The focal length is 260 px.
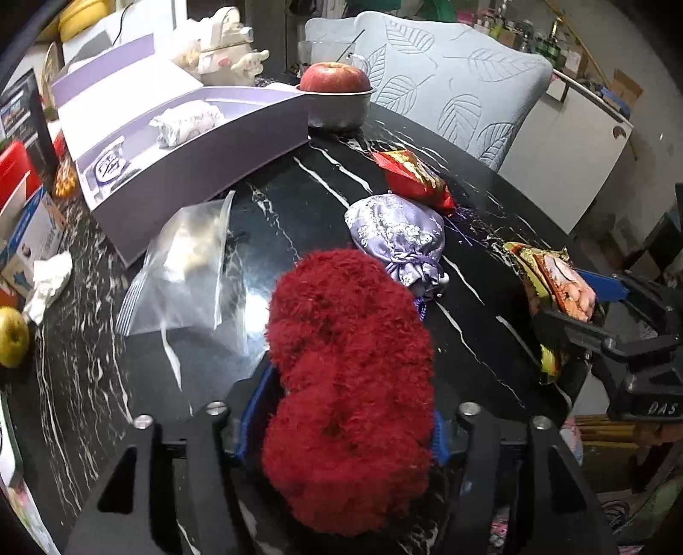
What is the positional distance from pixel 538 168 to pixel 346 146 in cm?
146.0

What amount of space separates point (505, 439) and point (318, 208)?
0.597ft

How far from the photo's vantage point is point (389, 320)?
0.291 ft

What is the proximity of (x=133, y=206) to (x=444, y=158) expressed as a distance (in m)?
0.30

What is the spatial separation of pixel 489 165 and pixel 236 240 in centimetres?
41.7

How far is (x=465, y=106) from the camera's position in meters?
0.34

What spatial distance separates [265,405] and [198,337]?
71 millimetres

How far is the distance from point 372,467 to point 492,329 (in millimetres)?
119

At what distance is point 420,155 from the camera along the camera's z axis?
252mm

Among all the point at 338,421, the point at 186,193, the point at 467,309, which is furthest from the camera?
the point at 186,193

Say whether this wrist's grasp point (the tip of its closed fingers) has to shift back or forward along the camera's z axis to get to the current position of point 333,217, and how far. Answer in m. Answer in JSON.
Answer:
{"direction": "forward", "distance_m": 0.055}

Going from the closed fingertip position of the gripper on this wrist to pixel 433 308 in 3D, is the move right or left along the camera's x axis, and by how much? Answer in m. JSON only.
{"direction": "right", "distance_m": 0.055}

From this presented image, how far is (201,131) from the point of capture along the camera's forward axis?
0.24m

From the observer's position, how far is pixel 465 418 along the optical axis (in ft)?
0.22

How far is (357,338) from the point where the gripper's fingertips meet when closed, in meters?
0.05

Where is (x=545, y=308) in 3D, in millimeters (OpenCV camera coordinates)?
(108, 10, 106)

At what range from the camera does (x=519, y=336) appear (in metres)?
0.14

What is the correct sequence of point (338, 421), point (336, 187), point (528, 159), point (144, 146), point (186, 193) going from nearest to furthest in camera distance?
point (338, 421)
point (186, 193)
point (336, 187)
point (144, 146)
point (528, 159)

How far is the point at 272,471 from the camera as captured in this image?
0.206 feet

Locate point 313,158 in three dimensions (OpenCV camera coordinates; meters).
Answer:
(-0.025, -0.127, 0.233)

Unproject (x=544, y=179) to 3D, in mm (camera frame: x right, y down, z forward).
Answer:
(1155, -617, 1045)

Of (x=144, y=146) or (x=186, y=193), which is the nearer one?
(x=186, y=193)

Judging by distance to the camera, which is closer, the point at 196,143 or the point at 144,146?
the point at 196,143

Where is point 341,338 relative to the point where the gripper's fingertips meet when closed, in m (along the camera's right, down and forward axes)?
(0.001, -0.018, -0.046)

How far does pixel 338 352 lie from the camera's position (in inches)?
3.27

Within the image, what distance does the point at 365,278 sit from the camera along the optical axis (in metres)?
0.10
